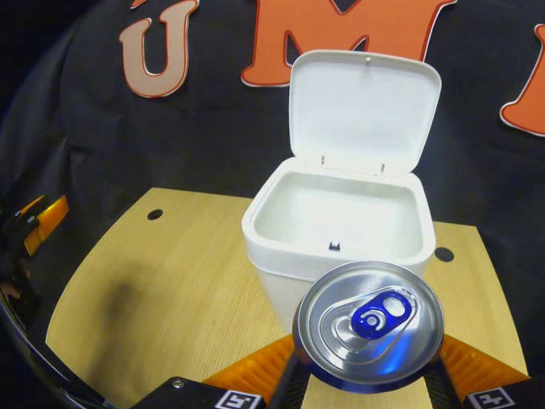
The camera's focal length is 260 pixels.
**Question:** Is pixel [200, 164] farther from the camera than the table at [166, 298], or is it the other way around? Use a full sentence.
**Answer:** Of pixel [200, 164] and the table at [166, 298], the one farther from the camera is pixel [200, 164].

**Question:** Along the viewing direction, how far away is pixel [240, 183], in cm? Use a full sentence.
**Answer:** In this image, the depth of pixel [240, 183] is roughly 62.7 centimetres.

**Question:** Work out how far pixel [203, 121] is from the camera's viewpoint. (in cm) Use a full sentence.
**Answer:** Along the camera's viewing axis, pixel [203, 121] is 51.5 centimetres out.

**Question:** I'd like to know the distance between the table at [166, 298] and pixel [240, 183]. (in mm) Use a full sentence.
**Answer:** In the real scene, the table at [166, 298] and pixel [240, 183] are separated by 339 millimetres, point to point.

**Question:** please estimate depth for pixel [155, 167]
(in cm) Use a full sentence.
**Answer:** Pixel [155, 167] sits 66.3 centimetres from the camera.

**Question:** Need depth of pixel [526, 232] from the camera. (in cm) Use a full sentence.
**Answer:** Pixel [526, 232] lies at roughly 39.7 centimetres from the camera.

